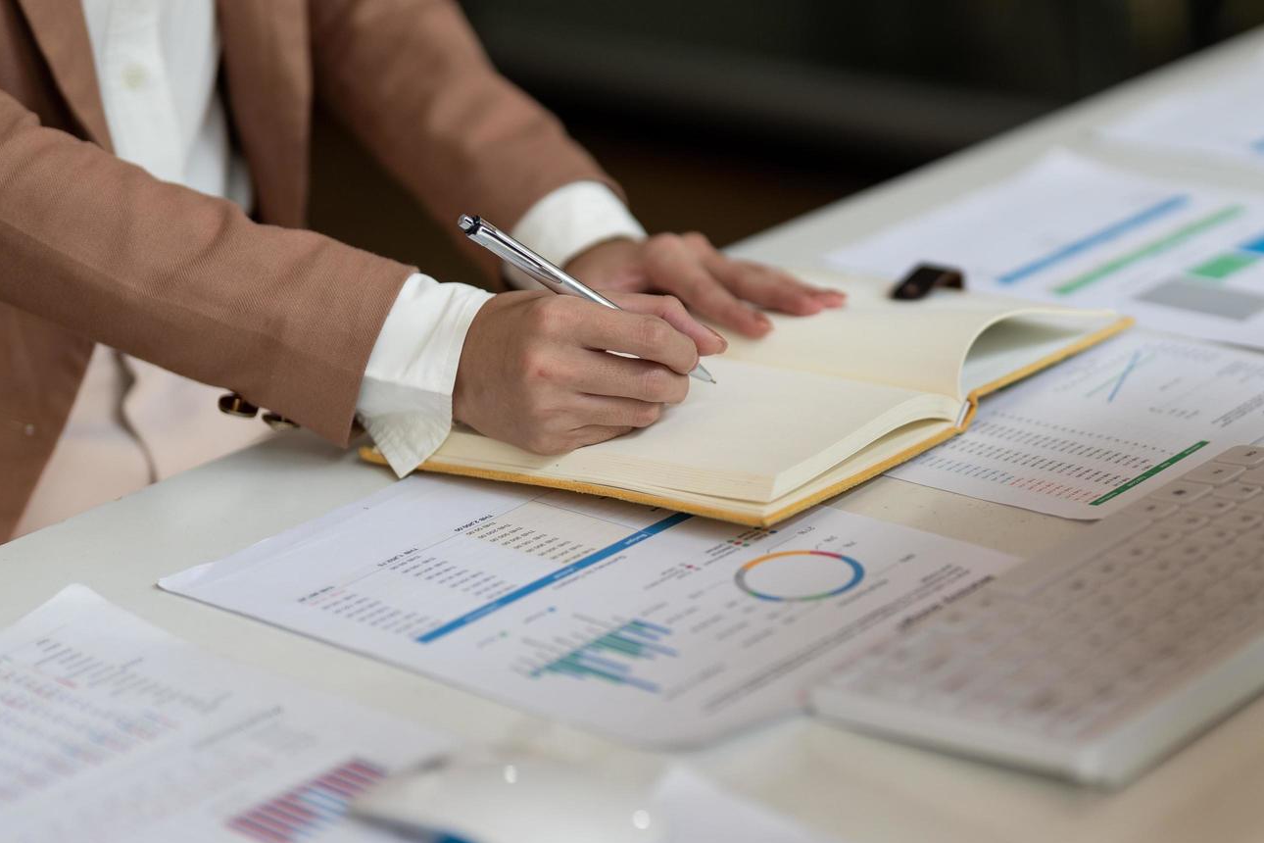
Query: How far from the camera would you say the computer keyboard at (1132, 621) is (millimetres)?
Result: around 903 mm
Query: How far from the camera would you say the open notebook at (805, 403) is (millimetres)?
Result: around 1091 mm
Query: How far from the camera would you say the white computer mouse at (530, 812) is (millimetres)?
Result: around 815 mm
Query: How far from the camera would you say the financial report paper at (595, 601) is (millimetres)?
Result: around 970 mm
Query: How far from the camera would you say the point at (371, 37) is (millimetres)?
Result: around 1409 mm
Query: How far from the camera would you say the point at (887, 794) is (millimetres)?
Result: around 850 mm
